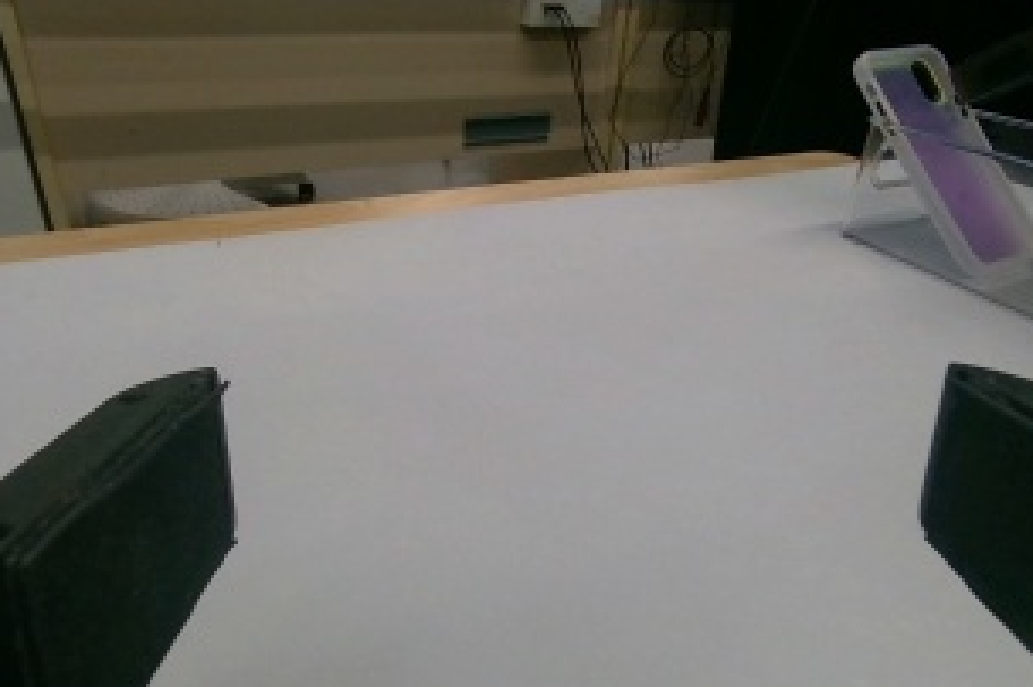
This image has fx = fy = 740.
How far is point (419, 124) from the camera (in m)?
1.511
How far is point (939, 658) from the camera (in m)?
0.191
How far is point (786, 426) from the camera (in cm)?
27.9
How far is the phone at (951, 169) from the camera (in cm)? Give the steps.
True size ≈ 15.5 cm
Edge pixels: (886, 48), (1008, 276)
Size in pixels = sqrt((1008 - 886)^2 + (276 - 48)^2) = 259 px
Distance from the camera = focal length * true size / size in pixels = 740 * 15.5 / 259 = 44.3 cm
